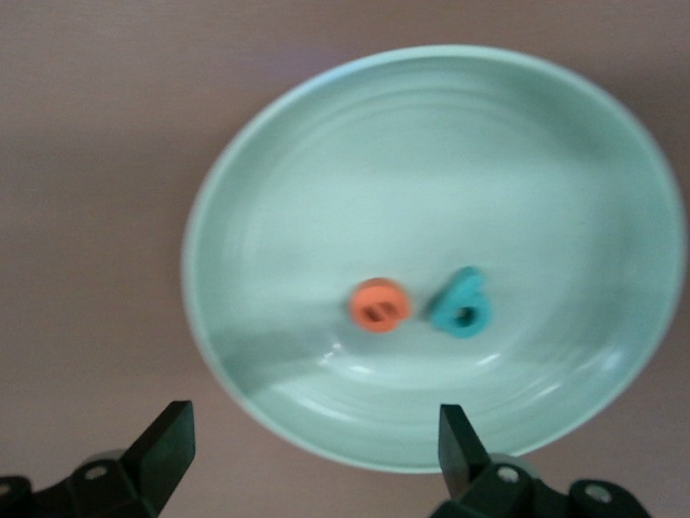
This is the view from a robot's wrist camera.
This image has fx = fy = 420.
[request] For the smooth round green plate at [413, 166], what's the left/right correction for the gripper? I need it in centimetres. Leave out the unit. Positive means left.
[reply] -3.7
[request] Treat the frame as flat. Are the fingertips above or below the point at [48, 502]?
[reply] above
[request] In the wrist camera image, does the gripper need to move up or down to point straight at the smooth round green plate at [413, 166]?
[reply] up
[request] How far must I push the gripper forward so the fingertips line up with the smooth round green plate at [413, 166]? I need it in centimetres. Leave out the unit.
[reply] 1.3
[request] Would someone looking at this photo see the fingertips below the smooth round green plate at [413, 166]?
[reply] yes
